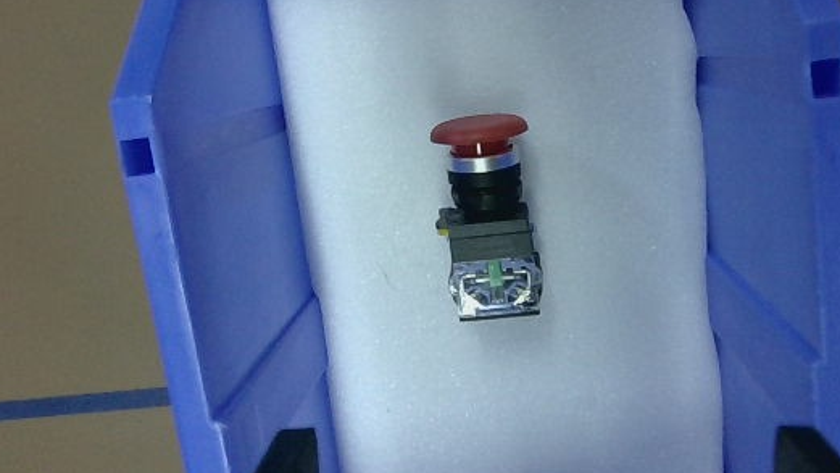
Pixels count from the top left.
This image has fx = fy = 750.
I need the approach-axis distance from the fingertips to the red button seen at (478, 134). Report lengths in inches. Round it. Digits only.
5
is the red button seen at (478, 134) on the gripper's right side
no
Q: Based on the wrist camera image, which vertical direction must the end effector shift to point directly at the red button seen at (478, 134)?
up
